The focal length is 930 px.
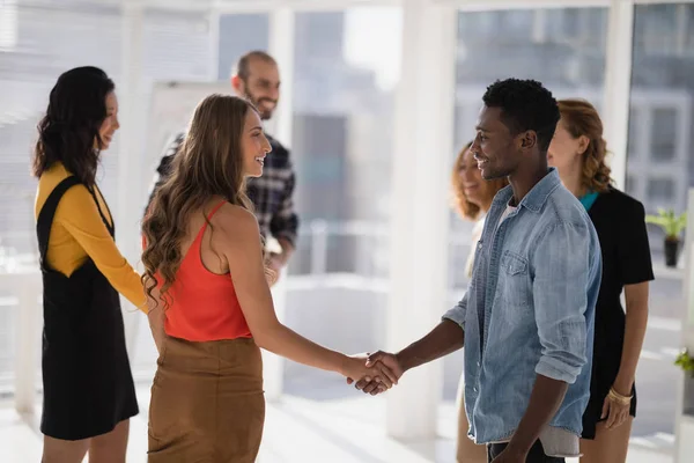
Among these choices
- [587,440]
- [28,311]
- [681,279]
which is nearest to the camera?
[587,440]

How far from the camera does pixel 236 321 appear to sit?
7.63 ft

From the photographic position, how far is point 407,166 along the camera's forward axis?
16.6 feet

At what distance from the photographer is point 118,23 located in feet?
18.4

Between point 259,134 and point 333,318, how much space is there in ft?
19.3

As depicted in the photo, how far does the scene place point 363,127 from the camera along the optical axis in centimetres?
1027

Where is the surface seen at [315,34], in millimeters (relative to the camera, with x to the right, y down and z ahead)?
(-274, -1702, 8031)

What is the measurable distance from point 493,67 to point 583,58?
563 millimetres

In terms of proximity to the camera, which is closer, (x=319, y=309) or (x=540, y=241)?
(x=540, y=241)

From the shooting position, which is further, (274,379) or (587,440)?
(274,379)

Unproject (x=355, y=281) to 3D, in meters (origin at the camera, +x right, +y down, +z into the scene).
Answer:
(0.08, 0.45, 8.36)

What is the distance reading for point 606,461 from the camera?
2689mm

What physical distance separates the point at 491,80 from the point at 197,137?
320 centimetres

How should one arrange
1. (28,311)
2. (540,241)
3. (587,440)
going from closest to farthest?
(540,241) → (587,440) → (28,311)

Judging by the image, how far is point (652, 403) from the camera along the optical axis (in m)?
4.72

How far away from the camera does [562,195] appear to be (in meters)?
2.04

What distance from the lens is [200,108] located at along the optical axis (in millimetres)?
2365

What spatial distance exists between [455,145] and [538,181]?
10.6 feet

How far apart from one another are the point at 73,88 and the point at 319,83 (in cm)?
644

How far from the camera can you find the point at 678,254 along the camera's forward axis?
4.58 metres

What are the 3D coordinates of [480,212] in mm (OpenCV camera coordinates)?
(485, -69, 3381)

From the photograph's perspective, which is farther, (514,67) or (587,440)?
(514,67)

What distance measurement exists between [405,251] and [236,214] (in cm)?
288
